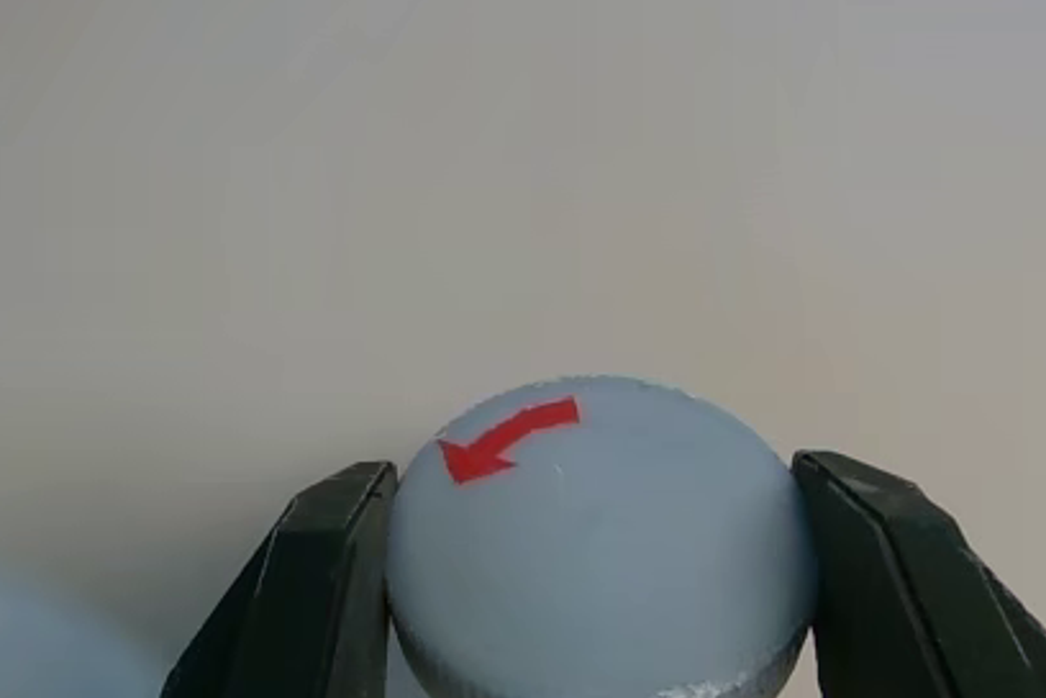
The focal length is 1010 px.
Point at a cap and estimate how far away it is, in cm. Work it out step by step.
Location: (601, 563)
Opposite edges: (388, 572), (811, 572)
Apparent span = 811 − 388 = 423 px
Physical span ≈ 4.7 cm
Distance = focal length × physical span ÷ apparent span = 1010 × 4.7 ÷ 423 = 11.2 cm
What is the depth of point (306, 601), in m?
0.092
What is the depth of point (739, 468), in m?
0.120
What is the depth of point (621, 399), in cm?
12.8
